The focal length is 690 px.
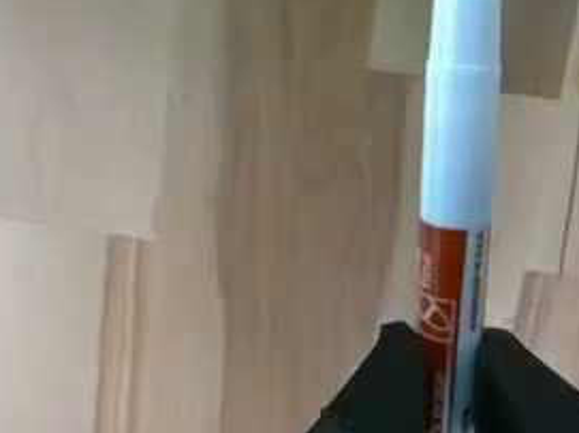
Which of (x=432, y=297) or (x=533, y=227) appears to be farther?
(x=533, y=227)

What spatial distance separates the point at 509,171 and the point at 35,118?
0.11 metres

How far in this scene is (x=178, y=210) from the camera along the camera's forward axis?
0.562 ft

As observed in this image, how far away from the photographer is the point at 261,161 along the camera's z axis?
165 millimetres

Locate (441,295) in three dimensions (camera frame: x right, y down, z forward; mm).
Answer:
(22, 11, 97)

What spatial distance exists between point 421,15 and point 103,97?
0.08m

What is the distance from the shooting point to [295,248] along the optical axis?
6.59 inches

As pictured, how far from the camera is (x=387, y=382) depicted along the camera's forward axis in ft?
0.27

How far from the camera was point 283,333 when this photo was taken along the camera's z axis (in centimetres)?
17.2

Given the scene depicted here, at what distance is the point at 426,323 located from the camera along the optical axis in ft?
0.33

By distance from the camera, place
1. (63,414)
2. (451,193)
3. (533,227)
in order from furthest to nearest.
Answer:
(63,414)
(533,227)
(451,193)

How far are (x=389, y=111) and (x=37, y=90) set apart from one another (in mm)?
83

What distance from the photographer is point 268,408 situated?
17.5 centimetres

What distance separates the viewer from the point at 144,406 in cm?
18.2

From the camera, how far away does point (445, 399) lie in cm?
9.5

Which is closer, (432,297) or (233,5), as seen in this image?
(432,297)

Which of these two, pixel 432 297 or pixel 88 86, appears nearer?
pixel 432 297

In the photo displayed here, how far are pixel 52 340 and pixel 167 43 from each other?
0.08 meters

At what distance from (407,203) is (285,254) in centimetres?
3.2

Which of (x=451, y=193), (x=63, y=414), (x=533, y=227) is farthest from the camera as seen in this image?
(x=63, y=414)

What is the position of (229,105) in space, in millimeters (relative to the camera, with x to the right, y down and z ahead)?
(-13, -25, 165)

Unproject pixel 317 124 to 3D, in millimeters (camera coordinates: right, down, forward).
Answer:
(7, -21, 162)
